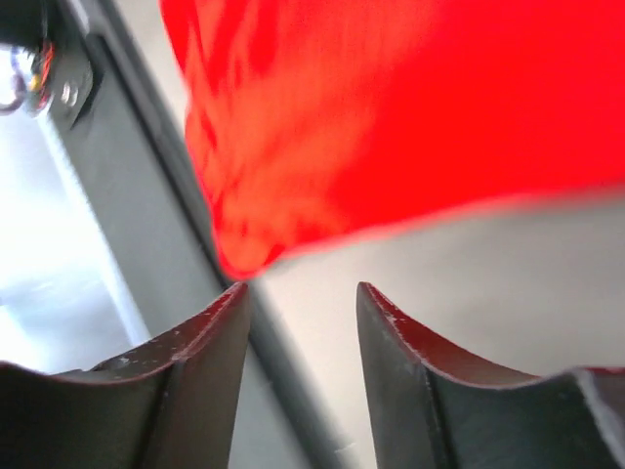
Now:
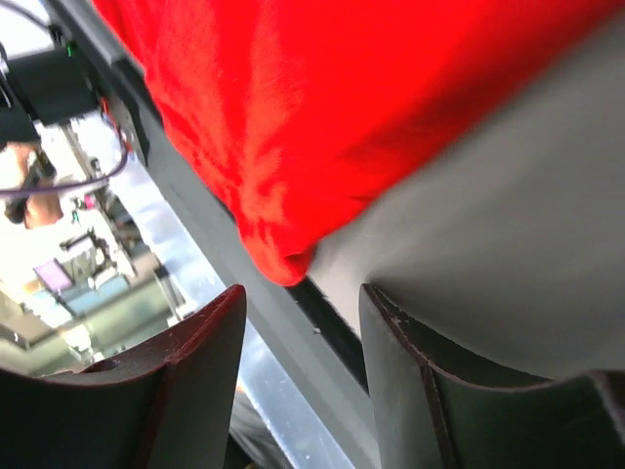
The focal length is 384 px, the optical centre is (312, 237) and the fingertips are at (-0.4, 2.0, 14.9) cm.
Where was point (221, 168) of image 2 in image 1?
[228, 174]
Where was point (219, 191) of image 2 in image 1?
[209, 190]
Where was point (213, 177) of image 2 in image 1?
[210, 182]
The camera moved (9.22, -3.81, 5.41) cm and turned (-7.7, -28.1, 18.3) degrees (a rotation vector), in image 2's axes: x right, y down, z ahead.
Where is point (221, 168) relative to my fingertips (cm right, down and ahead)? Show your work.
In image 1: (228, 174)
Lens distortion: small
Without the rotation = (228, 174) rotated by (7.7, 28.1, -18.3) degrees = (392, 119)
Shift in x = 392 - 221 = 171 px
Pixels from centre = 392 - 312 = 80 px
Depth = (focal length * move right - pixels from centre * move ahead) / shift = (384 * 9.22 - 80 * 5.41) / 171 = (3540.48 - 432.8) / 171 = 3107.68 / 171 = 18.2 cm
Right of the camera = (x - centre x) * depth / focal length = (221 - 312) * 18.2 / 384 = -4.3 cm
Down from the camera = (y - centre y) * depth / focal length = (168 - 237) * 18.2 / 384 = -3.3 cm
From the fingertips = (right, down, depth) - fingertips = (-4.3, -3.3, 18.2) - (-0.4, 2.0, 14.9) = (-3.9, -5.3, 3.3) cm
Between the fingers? no
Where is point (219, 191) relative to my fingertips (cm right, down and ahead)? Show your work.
In image 1: (209, 190)
Lens distortion: small
Without the rotation = (209, 190) rotated by (7.7, 28.1, -18.3) degrees = (380, 142)
Shift in x = 380 - 219 = 161 px
Pixels from centre = 380 - 312 = 68 px
Depth = (focal length * move right - pixels from centre * move ahead) / shift = (384 * 9.22 - 68 * 5.41) / 161 = (3540.48 - 367.88) / 161 = 3172.6 / 161 = 19.7 cm
Right of the camera = (x - centre x) * depth / focal length = (219 - 312) * 19.7 / 384 = -4.8 cm
Down from the camera = (y - centre y) * depth / focal length = (191 - 237) * 19.7 / 384 = -2.4 cm
From the fingertips = (right, down, depth) - fingertips = (-4.8, -2.4, 19.7) - (-0.4, 2.0, 14.9) = (-4.4, -4.4, 4.8) cm
Between the fingers? no
